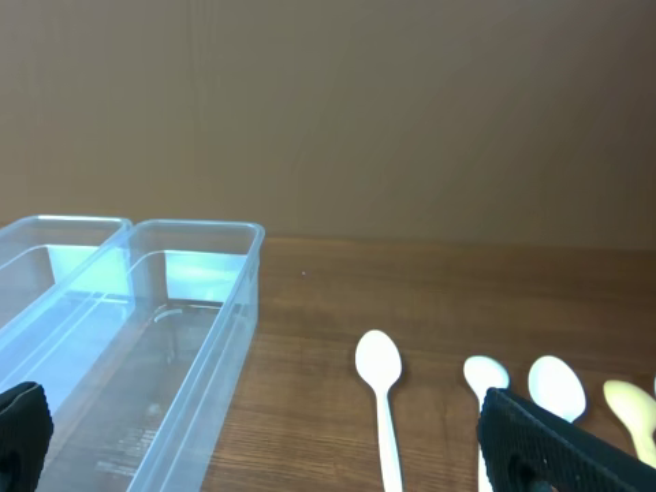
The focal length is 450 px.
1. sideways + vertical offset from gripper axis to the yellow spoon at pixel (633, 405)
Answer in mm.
Right: 268mm, down: 168mm
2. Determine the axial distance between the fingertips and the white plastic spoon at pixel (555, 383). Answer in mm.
About 192mm
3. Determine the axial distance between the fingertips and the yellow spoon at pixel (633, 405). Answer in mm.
About 173mm
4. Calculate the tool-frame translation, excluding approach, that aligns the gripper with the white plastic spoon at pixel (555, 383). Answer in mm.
Right: 223mm, down: 166mm
